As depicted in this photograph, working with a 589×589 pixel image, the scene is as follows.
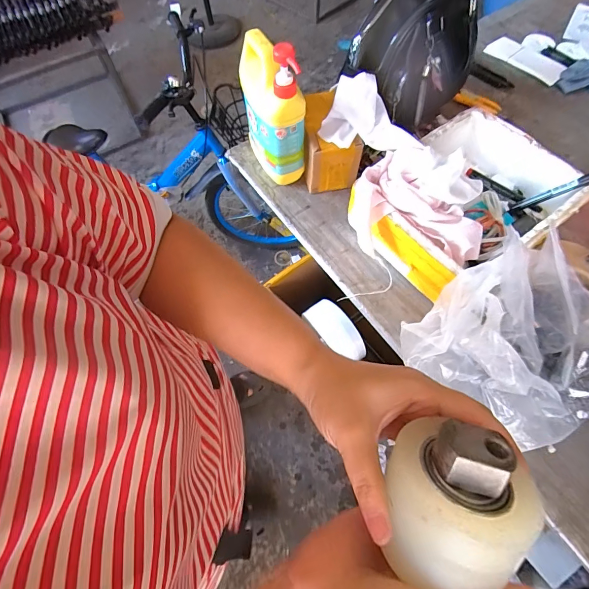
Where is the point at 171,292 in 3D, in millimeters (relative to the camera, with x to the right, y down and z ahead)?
(-106, -3, 298)

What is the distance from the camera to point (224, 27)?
1.89 metres

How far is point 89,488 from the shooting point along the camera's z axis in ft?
0.59

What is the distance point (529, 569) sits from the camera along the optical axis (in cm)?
101.9

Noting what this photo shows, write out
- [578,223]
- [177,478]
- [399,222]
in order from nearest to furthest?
[177,478]
[399,222]
[578,223]

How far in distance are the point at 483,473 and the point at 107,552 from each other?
18.3 centimetres

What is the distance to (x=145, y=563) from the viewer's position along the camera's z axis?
190mm

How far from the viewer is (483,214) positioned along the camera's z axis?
573 millimetres

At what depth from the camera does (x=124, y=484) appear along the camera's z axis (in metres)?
0.19

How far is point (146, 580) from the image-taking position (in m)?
0.19

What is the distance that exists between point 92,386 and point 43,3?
6.112 feet

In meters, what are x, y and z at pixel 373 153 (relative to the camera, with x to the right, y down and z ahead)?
(0.138, -0.253, 0.618)

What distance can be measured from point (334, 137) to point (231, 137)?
0.52 metres

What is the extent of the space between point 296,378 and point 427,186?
37.3 centimetres

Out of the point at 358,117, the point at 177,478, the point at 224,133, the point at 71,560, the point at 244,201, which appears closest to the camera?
the point at 71,560

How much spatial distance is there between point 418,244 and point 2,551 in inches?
19.15

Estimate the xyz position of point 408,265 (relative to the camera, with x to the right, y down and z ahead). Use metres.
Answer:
(0.170, -0.049, 0.547)

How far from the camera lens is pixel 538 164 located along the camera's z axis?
1.897ft

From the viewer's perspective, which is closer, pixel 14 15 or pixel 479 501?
pixel 479 501

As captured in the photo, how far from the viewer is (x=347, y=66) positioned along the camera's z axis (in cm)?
58.1

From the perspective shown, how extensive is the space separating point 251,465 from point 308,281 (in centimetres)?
64.4

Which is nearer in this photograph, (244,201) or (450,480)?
(450,480)

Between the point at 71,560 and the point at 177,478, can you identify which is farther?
the point at 177,478
